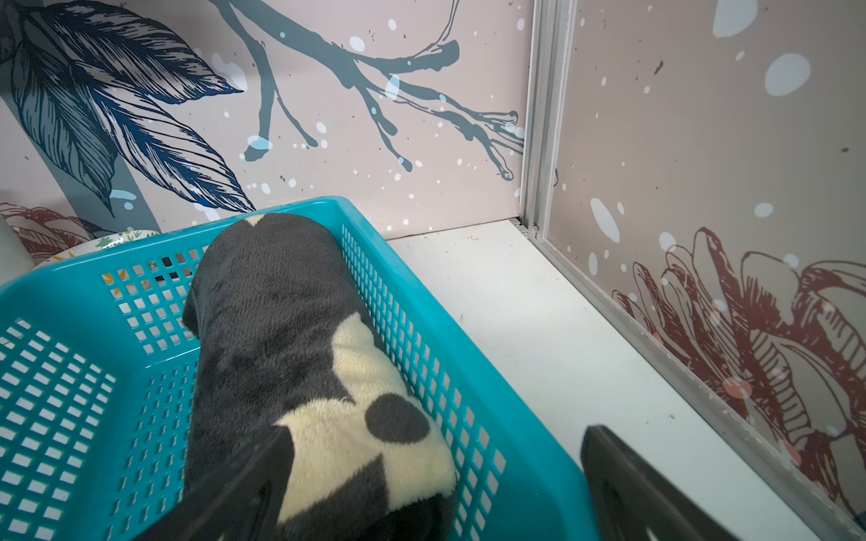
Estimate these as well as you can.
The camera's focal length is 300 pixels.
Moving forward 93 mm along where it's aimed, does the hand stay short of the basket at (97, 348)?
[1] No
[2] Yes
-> 2
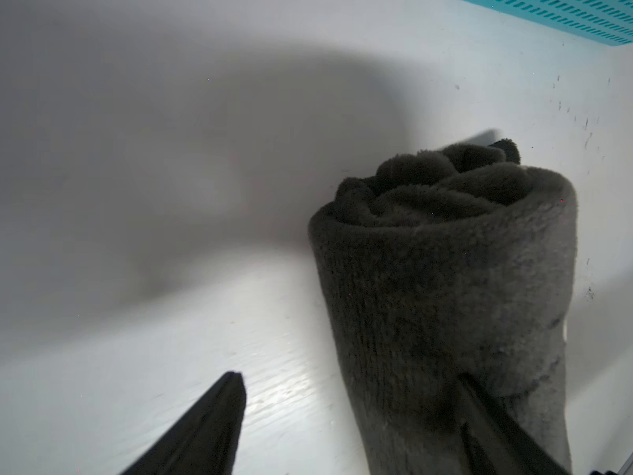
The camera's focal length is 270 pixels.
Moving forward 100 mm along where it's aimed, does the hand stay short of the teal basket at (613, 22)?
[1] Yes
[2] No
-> 1
